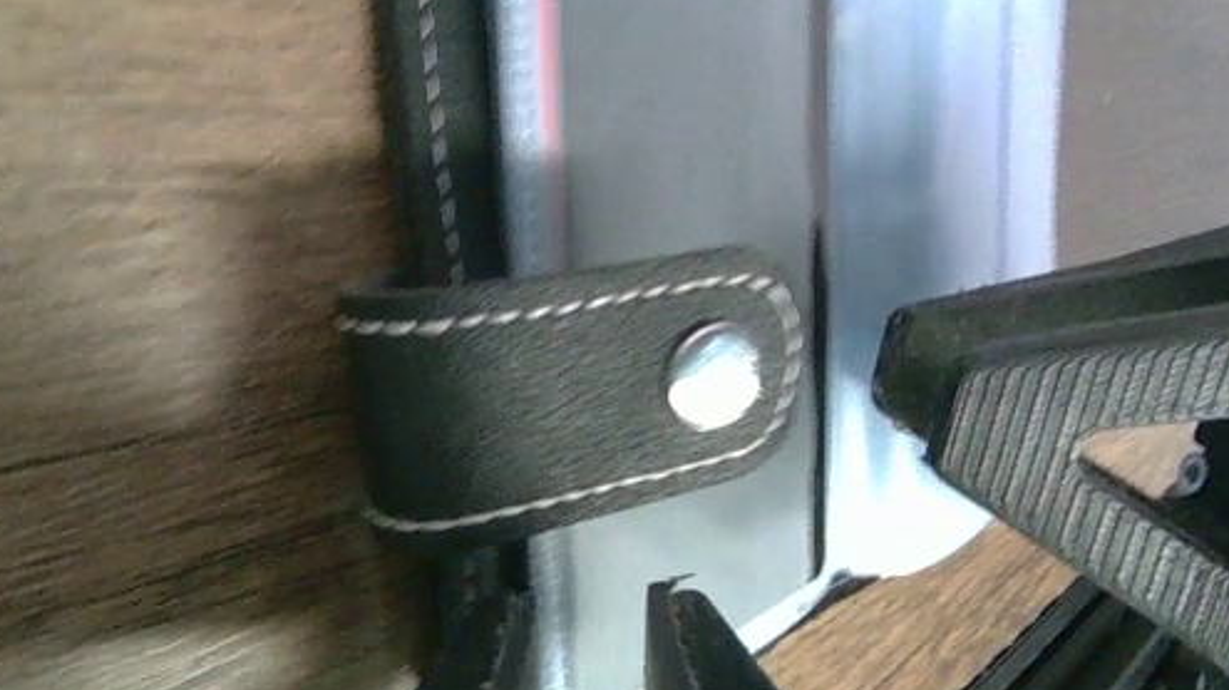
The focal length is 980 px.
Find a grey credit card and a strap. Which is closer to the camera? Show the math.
Grey credit card: at (664, 16), depth ≈ 10.8 cm
Strap: at (515, 413), depth ≈ 7.7 cm
Depths: 7.7 < 10.8
Answer: strap
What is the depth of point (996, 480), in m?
0.11
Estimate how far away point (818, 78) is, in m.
0.13
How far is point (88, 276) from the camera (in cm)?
7.5
